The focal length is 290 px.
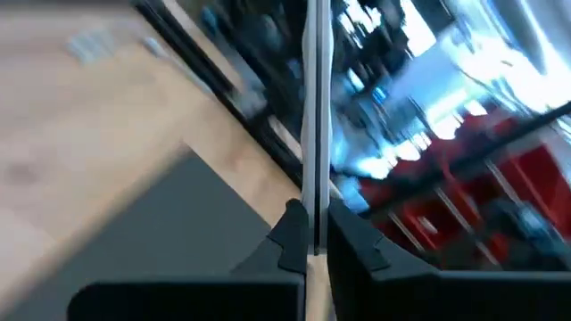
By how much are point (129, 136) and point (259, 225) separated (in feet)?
0.909

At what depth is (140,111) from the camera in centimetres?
49.1

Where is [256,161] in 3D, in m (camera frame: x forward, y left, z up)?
(0.678, 0.074, 0.004)

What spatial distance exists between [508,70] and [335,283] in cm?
339.6

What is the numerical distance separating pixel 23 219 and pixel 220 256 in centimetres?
24.9

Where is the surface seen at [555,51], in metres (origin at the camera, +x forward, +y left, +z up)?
(2.512, -2.344, 0.986)

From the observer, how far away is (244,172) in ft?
2.044

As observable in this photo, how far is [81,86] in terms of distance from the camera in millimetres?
428

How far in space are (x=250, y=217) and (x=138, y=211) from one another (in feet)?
0.706

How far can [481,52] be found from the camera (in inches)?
105.87

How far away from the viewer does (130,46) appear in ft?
1.832

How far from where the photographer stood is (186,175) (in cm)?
49.1

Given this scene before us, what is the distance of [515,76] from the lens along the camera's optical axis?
2.638 m

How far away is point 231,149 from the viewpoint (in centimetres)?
63.0

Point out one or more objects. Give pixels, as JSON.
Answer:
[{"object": "utensil", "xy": [314, 134]}]

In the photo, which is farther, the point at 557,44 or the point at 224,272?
the point at 557,44

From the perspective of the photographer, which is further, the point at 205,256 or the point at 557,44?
the point at 557,44

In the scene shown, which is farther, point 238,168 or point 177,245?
point 238,168
